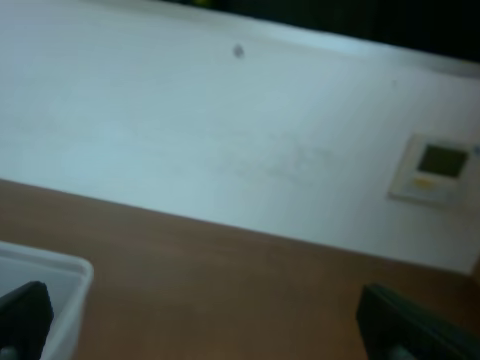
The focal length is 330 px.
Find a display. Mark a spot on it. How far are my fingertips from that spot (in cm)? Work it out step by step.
Where the fingertips would meet: pixel (202, 298), depth ≈ 9.5 cm
Display: pixel (435, 167), depth ≈ 59.9 cm
Ahead = object depth - fingertip depth = 59.9 - 9.5 = 50.4 cm
Right of the fingertips ≈ 43.3 cm
Down from the fingertips ≈ -5.7 cm
Straight-line distance = √(ahead² + right² + down²) = √(50.4² + 43.3² + (-5.7)²) = 66.7 cm
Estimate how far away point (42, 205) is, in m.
0.62
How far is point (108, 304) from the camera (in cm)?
41.8
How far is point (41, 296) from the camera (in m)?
0.09
